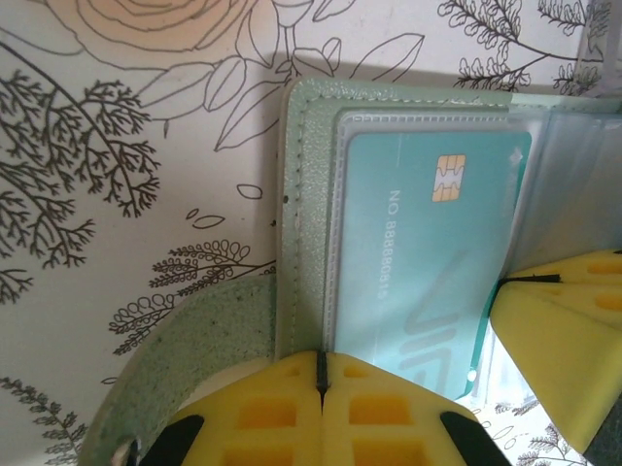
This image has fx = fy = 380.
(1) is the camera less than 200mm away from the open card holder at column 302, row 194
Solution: yes
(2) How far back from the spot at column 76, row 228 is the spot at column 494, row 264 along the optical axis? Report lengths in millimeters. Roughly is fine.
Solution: 41mm
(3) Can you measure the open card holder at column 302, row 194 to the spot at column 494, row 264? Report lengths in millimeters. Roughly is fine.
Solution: 65mm
